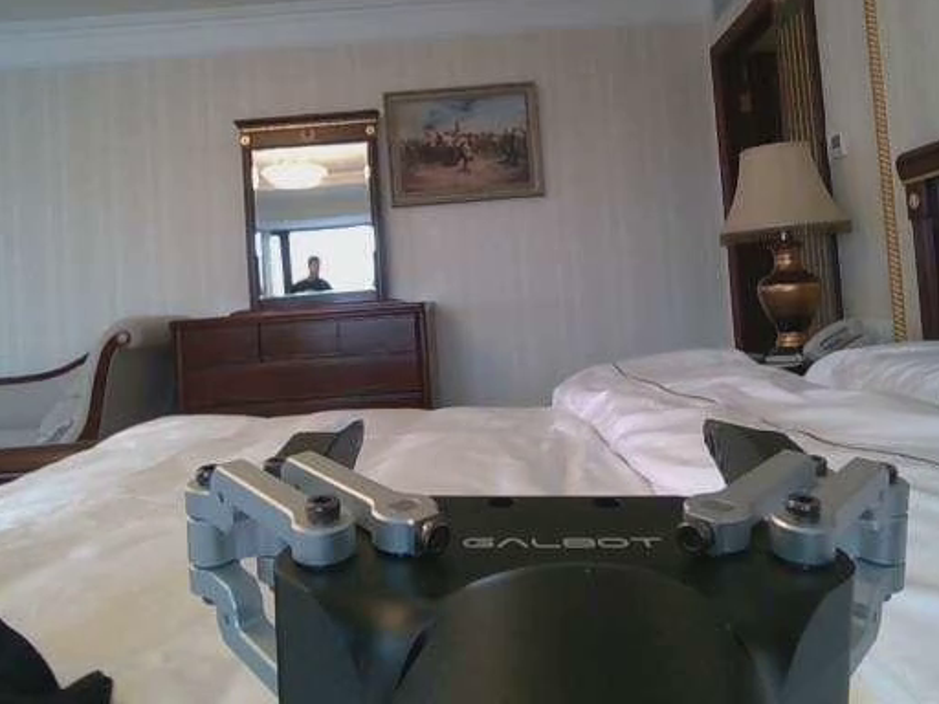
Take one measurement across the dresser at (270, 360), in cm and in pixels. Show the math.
True size ~ 114.7 cm
Opposite edges: (176, 365), (429, 353)
Size in pixels = sqrt((429 - 176)**2 + (365 - 353)**2) = 253 px
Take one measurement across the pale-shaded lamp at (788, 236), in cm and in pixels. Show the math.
True size ~ 58.6 cm
Opposite edges: (749, 148), (819, 306)
Size in pixels = sqrt((819 - 749)**2 + (306 - 148)**2) = 173 px
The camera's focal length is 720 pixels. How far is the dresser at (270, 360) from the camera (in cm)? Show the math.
Distance = focal length * true size / size in pixels = 720 * 114.7 / 253 = 326.4 cm
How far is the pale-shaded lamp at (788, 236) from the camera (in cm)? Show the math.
Distance = focal length * true size / size in pixels = 720 * 58.6 / 173 = 243.9 cm
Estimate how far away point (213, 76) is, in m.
3.750
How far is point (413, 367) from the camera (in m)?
3.246
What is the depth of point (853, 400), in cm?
87.8
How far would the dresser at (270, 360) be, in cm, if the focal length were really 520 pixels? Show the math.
Distance = focal length * true size / size in pixels = 520 * 114.7 / 253 = 235.7 cm
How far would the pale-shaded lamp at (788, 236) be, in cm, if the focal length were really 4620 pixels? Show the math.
Distance = focal length * true size / size in pixels = 4620 * 58.6 / 173 = 1564.9 cm
